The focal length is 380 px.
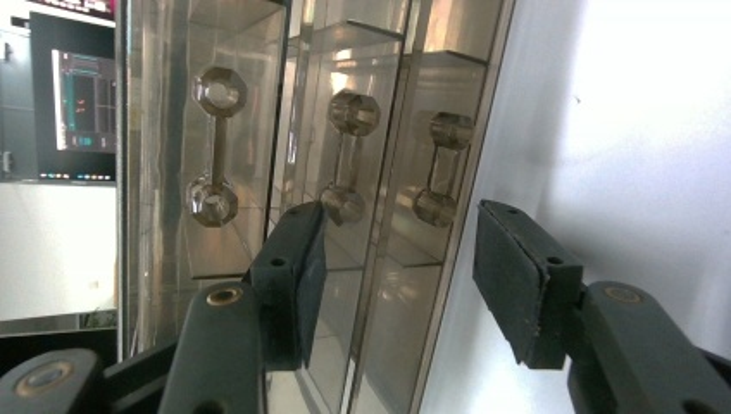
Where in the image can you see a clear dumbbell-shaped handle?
(347, 156)

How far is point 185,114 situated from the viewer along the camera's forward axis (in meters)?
0.085

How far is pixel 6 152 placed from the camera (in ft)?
9.135

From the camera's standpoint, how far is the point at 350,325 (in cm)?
12.5

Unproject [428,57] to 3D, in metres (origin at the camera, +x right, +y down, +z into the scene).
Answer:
(0.019, -0.045, 0.113)

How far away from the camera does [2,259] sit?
2735 mm

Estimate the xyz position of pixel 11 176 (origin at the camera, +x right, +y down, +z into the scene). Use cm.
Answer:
(-266.8, -23.0, 279.5)

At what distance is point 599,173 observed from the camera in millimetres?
99

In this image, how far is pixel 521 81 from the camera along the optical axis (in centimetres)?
11.9

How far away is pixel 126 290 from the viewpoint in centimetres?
9.2

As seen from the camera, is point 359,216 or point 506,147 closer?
point 359,216

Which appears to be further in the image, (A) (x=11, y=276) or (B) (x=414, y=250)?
(A) (x=11, y=276)

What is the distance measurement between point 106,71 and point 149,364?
1.669 meters

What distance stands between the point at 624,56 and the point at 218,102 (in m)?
0.099

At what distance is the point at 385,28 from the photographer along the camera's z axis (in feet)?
0.343

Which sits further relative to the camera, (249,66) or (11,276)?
(11,276)

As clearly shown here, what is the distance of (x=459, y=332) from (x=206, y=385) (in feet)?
0.362

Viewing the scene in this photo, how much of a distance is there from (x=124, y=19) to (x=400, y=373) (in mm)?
145
